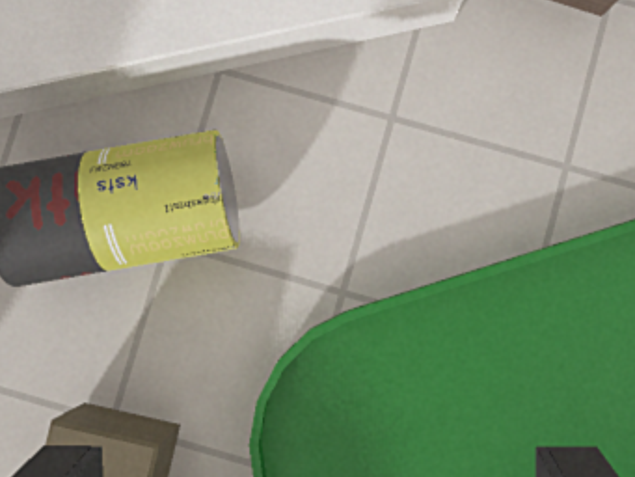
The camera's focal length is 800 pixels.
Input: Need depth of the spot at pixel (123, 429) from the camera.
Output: 8.5 inches
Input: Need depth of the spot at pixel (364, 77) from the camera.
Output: 9.3 inches
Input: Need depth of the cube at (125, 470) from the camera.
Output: 8.2 inches
